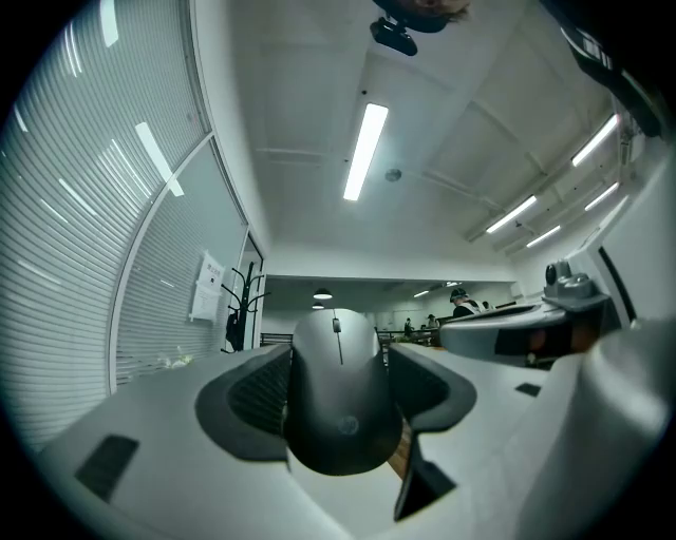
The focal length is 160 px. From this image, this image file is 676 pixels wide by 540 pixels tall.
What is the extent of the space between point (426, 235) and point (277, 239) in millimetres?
3454

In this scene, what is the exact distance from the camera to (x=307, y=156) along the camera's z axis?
2.14 m

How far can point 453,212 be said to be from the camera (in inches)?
127.08

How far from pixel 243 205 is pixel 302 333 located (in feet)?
5.89

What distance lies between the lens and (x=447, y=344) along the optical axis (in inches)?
4.24

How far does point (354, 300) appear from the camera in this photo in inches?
222.52

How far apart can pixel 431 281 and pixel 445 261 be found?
72.9cm

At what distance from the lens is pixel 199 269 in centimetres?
87.2

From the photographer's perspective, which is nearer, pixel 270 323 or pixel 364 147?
pixel 364 147

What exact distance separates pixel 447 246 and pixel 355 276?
274.9cm

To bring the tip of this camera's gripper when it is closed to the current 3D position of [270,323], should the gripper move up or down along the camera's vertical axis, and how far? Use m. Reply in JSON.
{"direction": "down", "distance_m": 2.071}

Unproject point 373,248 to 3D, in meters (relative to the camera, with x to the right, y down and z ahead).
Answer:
(0.727, -0.420, 3.218)

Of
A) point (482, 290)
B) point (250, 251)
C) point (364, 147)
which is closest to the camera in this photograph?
point (364, 147)

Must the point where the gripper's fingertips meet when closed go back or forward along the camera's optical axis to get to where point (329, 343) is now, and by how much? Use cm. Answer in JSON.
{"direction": "back", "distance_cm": 2.1}

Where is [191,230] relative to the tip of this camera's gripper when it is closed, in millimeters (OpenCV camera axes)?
(-922, -293, 660)

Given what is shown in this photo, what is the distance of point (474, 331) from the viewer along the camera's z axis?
87mm

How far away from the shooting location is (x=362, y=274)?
2.96 m

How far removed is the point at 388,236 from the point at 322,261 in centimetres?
157.8

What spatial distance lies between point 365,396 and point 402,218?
395.1 centimetres

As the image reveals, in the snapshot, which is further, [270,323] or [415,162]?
[270,323]

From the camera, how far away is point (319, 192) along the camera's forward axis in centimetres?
281.8

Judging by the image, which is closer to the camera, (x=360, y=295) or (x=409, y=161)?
(x=409, y=161)

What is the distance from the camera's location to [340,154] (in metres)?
2.14

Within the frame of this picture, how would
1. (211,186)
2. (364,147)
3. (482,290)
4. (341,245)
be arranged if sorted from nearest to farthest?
(211,186)
(364,147)
(341,245)
(482,290)

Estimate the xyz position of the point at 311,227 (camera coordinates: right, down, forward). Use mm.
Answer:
(-551, -844, 3146)

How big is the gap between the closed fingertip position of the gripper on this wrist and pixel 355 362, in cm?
2.8

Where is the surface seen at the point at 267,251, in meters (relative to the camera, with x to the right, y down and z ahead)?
(-1.204, -0.293, 2.579)
